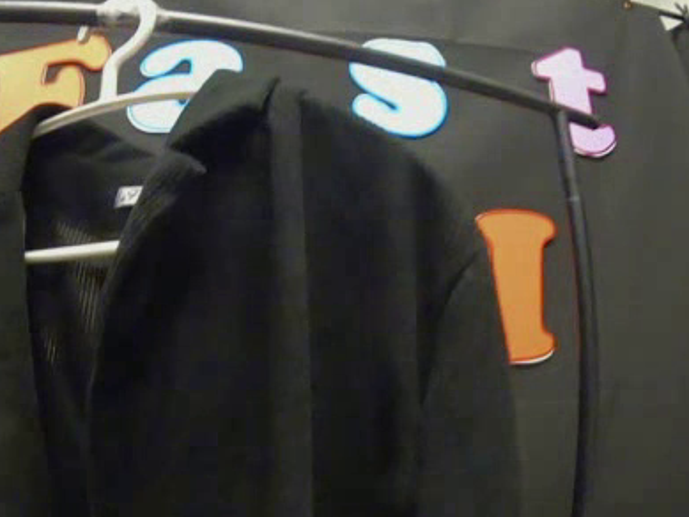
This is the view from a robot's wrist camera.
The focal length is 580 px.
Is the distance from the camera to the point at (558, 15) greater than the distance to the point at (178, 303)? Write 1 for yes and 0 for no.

1

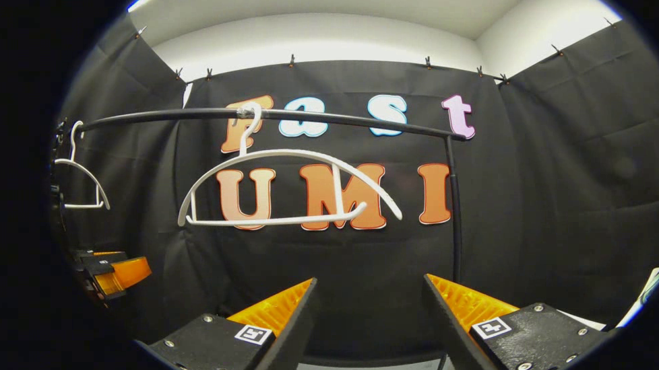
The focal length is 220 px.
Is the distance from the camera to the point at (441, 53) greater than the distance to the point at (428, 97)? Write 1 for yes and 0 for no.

1

